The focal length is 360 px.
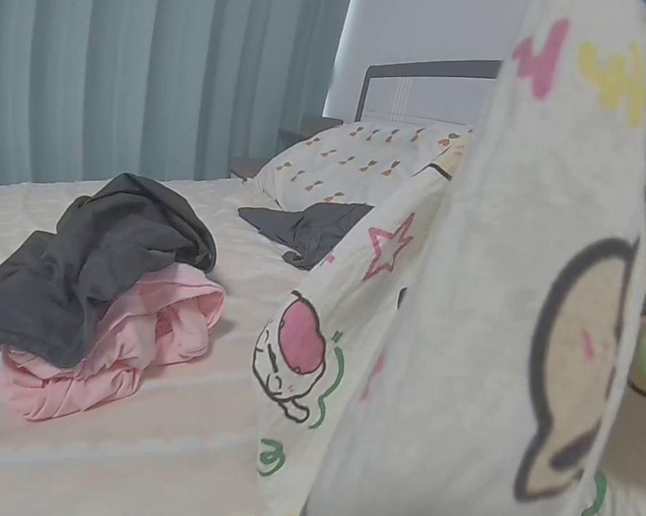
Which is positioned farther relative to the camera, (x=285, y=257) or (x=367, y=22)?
(x=367, y=22)

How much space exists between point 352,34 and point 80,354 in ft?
5.001

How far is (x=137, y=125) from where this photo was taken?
1268 millimetres

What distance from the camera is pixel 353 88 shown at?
4.486ft

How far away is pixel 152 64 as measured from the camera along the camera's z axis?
3.986 feet

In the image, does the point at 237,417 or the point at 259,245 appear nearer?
the point at 237,417

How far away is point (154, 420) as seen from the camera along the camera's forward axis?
267 millimetres

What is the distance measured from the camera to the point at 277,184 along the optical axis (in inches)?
38.48

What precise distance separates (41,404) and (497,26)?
1.032 meters

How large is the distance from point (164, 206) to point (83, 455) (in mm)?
279

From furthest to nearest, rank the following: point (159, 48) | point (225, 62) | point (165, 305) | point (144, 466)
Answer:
point (225, 62), point (159, 48), point (165, 305), point (144, 466)

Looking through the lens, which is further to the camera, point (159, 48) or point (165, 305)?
point (159, 48)

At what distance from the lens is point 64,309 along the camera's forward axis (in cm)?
27.4

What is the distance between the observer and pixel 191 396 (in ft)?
0.988

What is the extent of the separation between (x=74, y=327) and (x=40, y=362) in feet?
0.142

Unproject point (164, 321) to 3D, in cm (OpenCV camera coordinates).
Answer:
(-15.6, 5.7, 34.4)

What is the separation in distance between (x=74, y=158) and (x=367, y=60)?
1.087 metres

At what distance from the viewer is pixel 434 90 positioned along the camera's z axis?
2.951ft

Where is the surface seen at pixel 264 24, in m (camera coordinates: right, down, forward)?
(-0.241, -0.929, 1.368)

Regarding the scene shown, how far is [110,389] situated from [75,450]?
6.0 centimetres

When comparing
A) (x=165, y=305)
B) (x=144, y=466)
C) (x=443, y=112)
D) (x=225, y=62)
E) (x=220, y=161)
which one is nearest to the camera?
(x=144, y=466)

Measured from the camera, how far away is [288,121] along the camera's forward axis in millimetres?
1607

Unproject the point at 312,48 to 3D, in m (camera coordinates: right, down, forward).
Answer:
(-0.059, -0.881, 1.480)
